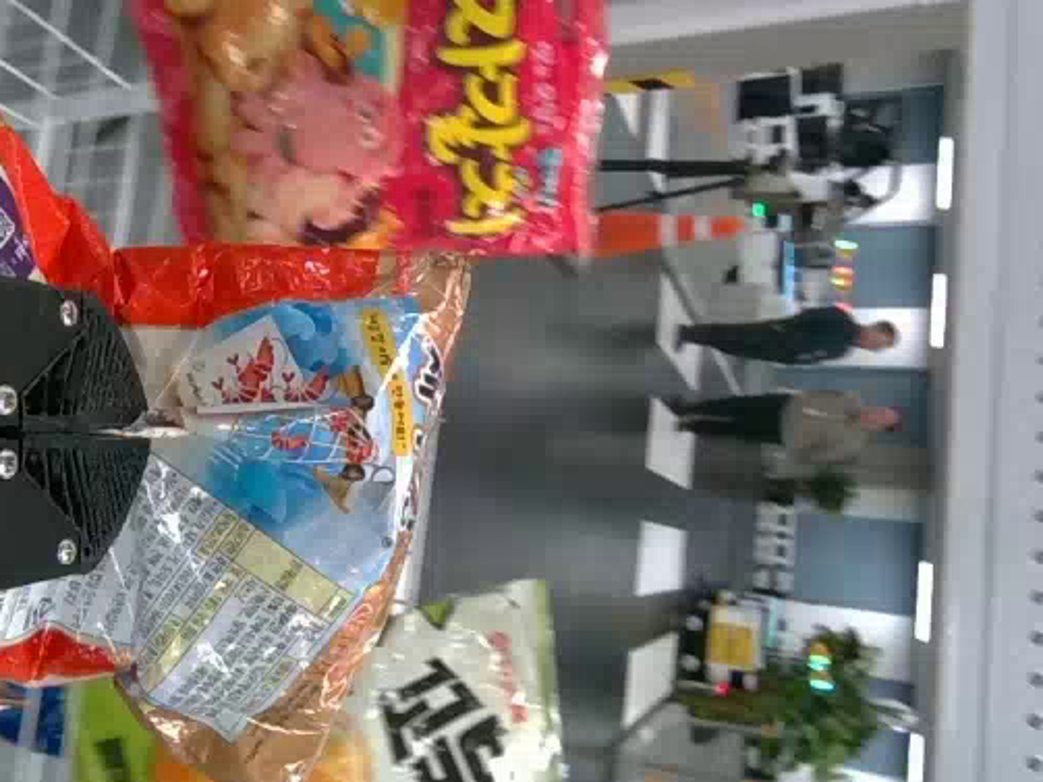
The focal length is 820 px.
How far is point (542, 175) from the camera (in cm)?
43.0
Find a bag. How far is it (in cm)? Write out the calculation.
Position in the image: (397, 94)
Edge pixels: (158, 93), (600, 93)
Size in pixels = 600 − 158 = 442 px
Real size ≈ 22.2 cm
Depth = focal length × real size ÷ size in pixels = 820 × 22.2 ÷ 442 = 41.2 cm
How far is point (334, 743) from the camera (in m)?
0.37
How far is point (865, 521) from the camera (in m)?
6.49
